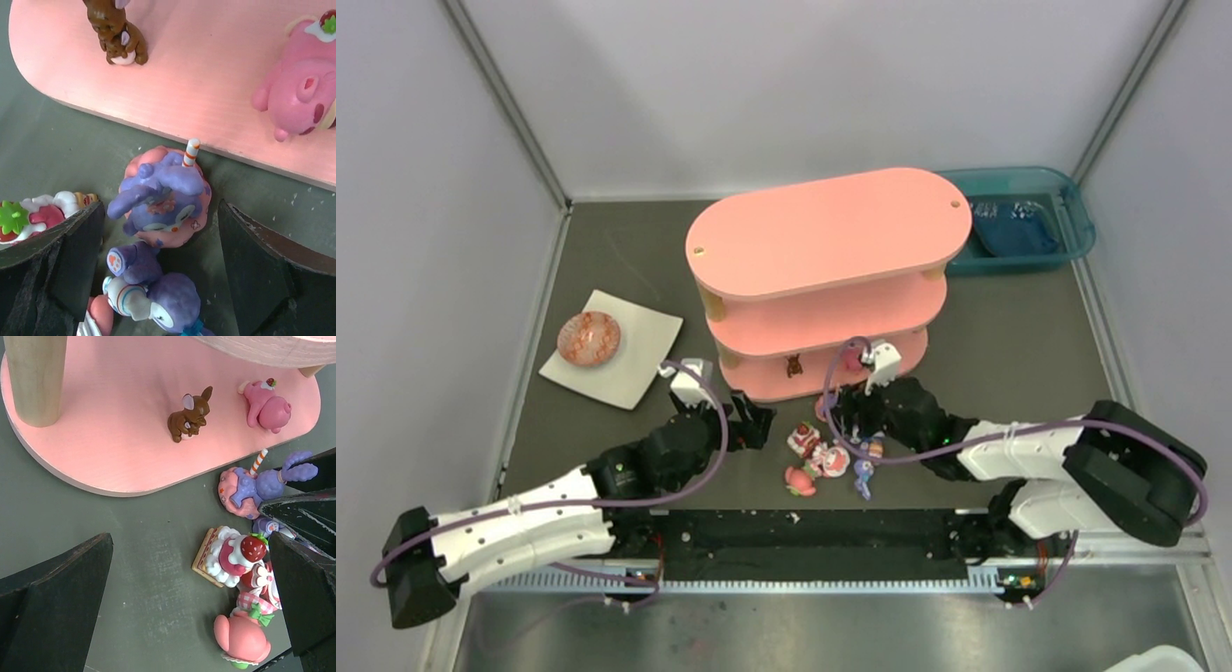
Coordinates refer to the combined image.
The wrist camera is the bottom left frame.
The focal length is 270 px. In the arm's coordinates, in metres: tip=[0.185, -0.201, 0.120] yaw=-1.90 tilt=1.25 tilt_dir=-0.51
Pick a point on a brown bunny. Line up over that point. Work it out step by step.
Brown bunny: pixel (190, 413)
Spot straight below the gripper: (132, 561)
Offset right in the picture ~ 0.022 m
Offset up in the picture ~ 0.116 m
Picture right, in the arm's axes = (cos(yaw), sin(yaw)) = (cos(-1.90), sin(-1.90)) = (-0.323, -0.946)
Picture up, in the arm's axes = (-sin(yaw), cos(yaw)) = (0.946, -0.323)
Move = offset right * picture right + offset up * picture up = 0.022 * (-0.323, -0.946) + 0.116 * (0.946, -0.323) = (0.103, -0.058) m
Target = tip + move = (0.185, -0.201) + (0.103, -0.058) = (0.288, -0.259) m
Distance to move = sqrt(0.103**2 + (-0.058)**2) = 0.118 m
Lined up to begin with (within 0.02 m)? 0.118 >= 0.02, so no
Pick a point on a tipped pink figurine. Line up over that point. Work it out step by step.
Tipped pink figurine: pixel (268, 404)
Spot straight below the gripper: (132, 561)
Offset right in the picture ~ 0.120 m
Offset up in the picture ~ 0.167 m
Picture right, in the arm's axes = (cos(yaw), sin(yaw)) = (cos(-1.90), sin(-1.90)) = (-0.323, -0.946)
Picture up, in the arm's axes = (-sin(yaw), cos(yaw)) = (0.946, -0.323)
Move = offset right * picture right + offset up * picture up = 0.120 * (-0.323, -0.946) + 0.167 * (0.946, -0.323) = (0.119, -0.167) m
Target = tip + move = (0.185, -0.201) + (0.119, -0.167) = (0.304, -0.368) m
Distance to move = sqrt(0.119**2 + (-0.167)**2) = 0.205 m
Lined up to begin with (within 0.02 m)? 0.205 >= 0.02, so no
